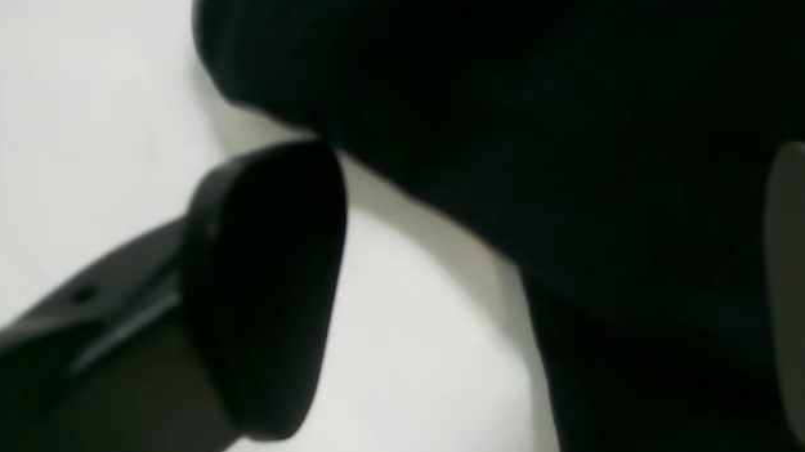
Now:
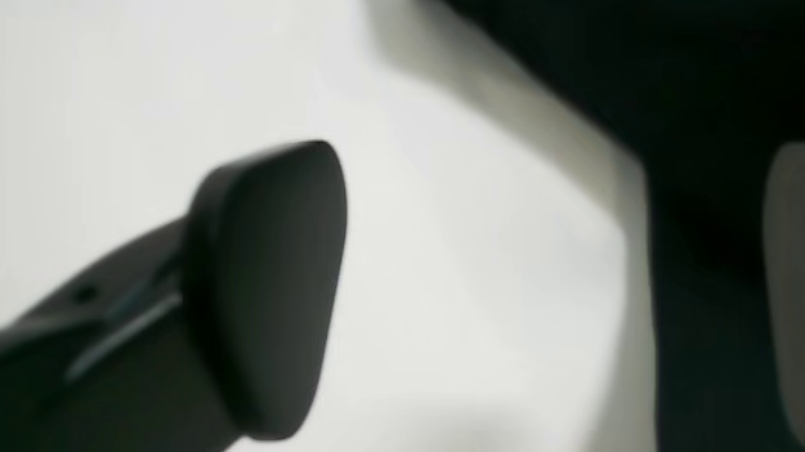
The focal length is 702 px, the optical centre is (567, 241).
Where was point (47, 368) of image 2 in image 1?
on the gripper
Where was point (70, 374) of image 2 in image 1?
on the gripper
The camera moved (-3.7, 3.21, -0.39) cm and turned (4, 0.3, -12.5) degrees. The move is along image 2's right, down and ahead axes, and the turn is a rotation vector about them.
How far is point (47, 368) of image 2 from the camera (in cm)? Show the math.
Same point in image 1: it moves with the camera, so can't triangulate
Estimated depth ≈ 6.2 cm
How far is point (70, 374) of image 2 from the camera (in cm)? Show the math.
Same point in image 1: it moves with the camera, so can't triangulate
Estimated depth ≈ 6.4 cm
